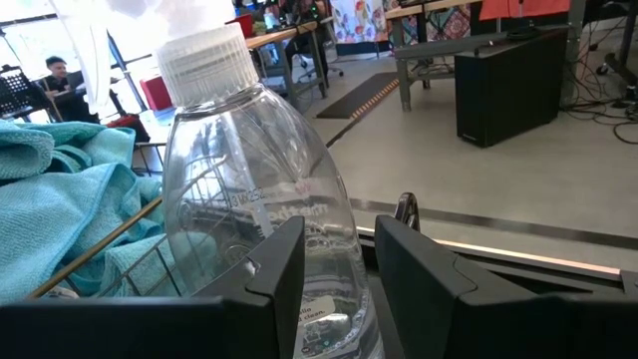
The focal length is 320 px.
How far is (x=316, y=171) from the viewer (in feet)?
0.467

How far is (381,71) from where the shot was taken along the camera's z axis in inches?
170.87

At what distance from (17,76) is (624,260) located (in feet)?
14.555

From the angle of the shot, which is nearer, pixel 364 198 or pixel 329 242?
pixel 329 242

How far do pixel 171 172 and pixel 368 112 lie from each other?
3148 mm

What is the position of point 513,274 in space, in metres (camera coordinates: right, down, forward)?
(0.151, 0.073, 0.247)

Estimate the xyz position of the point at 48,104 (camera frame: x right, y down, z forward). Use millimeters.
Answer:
(-2604, -724, 3100)

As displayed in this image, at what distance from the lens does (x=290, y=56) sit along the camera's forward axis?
11.702 feet

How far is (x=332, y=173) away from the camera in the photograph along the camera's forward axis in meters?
0.152

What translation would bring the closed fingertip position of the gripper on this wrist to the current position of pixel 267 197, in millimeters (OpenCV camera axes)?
(-31, -11, 21)

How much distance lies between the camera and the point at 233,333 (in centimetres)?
3.7

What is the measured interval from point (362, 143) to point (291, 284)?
256.3 centimetres

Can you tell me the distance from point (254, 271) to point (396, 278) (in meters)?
0.040

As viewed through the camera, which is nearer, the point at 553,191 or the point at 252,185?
the point at 252,185

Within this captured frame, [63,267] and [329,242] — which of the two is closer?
[329,242]

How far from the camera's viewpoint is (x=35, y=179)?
238 millimetres

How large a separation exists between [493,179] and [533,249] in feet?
1.806

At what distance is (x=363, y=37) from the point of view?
5.447m

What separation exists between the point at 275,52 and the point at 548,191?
277.5 centimetres

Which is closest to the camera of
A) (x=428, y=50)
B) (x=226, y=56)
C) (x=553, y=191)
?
(x=226, y=56)

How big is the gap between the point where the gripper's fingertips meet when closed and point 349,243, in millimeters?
45

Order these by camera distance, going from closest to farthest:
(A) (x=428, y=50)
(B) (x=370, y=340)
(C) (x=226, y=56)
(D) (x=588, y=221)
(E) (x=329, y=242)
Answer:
1. (C) (x=226, y=56)
2. (E) (x=329, y=242)
3. (B) (x=370, y=340)
4. (D) (x=588, y=221)
5. (A) (x=428, y=50)

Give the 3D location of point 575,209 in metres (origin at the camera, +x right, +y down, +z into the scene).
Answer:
(1.188, 0.142, 1.477)

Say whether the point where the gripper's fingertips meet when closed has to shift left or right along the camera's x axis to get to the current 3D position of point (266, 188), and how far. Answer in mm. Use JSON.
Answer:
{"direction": "left", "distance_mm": 31}

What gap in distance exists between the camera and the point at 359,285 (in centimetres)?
15.9

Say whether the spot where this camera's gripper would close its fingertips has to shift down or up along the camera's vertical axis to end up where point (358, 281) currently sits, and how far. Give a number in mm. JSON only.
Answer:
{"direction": "down", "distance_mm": 32}

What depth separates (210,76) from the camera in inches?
4.79
